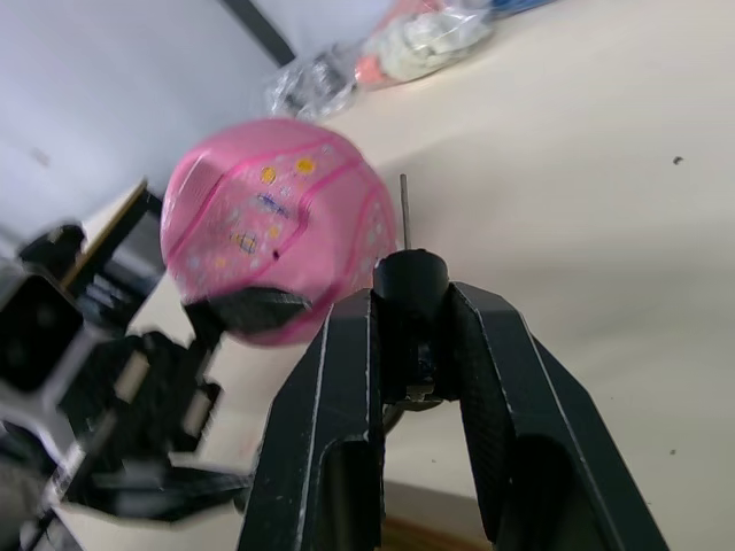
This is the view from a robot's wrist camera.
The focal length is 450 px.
Along the camera's viewing axis, pixel 521,405 is 6.2 centimetres out.
Going straight from pixel 167,479 to pixel 62,489 covers 4.2 centimetres.
Measured from the camera, pixel 62,489 is 17.1 centimetres away.
Pixel 319,246 appears at a camera distance of 29.5 centimetres.
Comparing pixel 338,240 and pixel 167,479, the more distant object is pixel 338,240.
The scene depth at pixel 214,201 is 32.7 centimetres.
